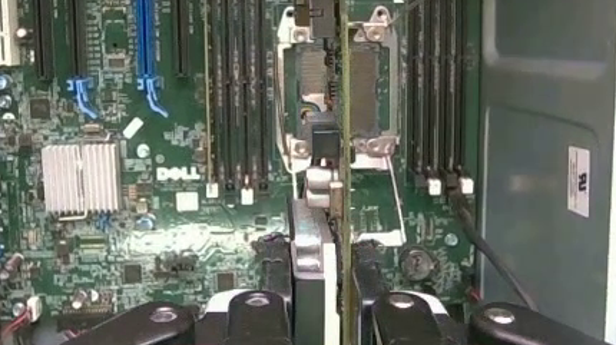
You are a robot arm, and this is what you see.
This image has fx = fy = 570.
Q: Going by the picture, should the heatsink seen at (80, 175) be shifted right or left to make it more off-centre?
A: left
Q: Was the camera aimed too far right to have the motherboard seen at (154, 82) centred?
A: yes
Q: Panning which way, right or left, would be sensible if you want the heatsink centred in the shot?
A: left
